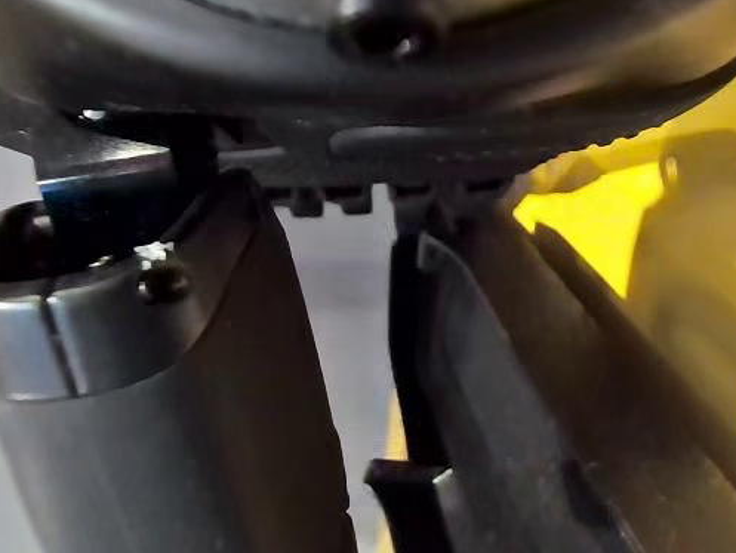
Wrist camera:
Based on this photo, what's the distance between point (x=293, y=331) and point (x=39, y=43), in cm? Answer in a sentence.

The Euclidean distance from point (x=293, y=331) to point (x=39, y=43) measures 5.1 cm.

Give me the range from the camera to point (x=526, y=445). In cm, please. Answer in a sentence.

The depth of point (x=526, y=445) is 7.0 cm.

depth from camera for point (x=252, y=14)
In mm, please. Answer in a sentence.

The z-distance from the camera to point (x=252, y=14) is 50 mm.

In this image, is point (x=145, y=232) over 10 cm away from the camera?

no

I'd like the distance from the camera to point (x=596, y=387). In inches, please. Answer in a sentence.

From the viewpoint of this photo, point (x=596, y=387) is 2.7 in away.

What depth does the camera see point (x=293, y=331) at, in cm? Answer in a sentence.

The z-distance from the camera to point (x=293, y=331) is 7.4 cm.

